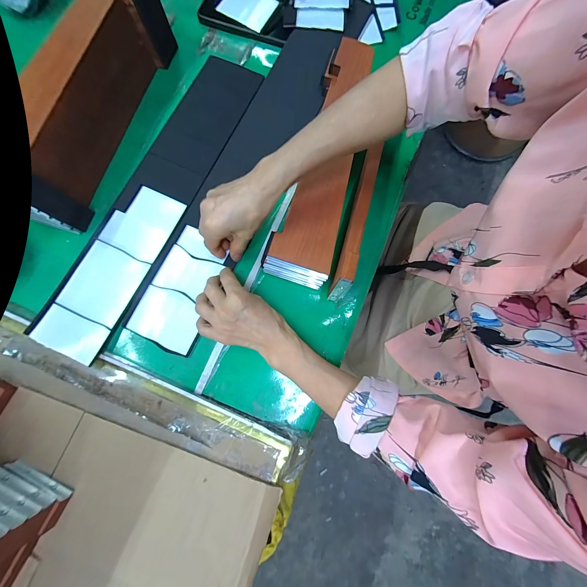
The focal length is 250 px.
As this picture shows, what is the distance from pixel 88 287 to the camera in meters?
0.338

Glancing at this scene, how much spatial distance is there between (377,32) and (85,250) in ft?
1.920

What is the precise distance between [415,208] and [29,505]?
0.668 metres

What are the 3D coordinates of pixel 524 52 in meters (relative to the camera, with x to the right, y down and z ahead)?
(0.157, -0.164, 0.171)

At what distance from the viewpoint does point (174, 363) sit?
32.4 centimetres

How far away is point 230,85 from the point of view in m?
0.392

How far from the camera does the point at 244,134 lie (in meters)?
0.377

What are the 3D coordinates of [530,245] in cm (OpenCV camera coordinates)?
(16.7, -3.4, 17.8)

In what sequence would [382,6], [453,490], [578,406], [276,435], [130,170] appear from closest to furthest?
[578,406] < [453,490] < [276,435] < [130,170] < [382,6]

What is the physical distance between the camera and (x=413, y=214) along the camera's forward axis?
18.89 inches

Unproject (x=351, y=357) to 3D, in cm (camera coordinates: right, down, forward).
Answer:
(11.1, 12.1, 48.0)

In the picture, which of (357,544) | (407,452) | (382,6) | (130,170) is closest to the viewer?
(407,452)

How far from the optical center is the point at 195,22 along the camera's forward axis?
426 mm

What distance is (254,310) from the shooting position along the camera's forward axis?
28.4cm

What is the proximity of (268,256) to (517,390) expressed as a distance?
0.844ft

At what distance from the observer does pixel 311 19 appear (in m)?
0.411

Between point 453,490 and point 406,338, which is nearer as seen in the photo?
point 453,490

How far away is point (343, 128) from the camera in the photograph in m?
0.244

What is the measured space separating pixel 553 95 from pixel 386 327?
1.135 feet

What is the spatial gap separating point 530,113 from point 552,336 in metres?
0.171

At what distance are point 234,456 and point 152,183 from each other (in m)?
0.388

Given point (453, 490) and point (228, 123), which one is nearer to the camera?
point (453, 490)

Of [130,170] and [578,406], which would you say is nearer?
[578,406]
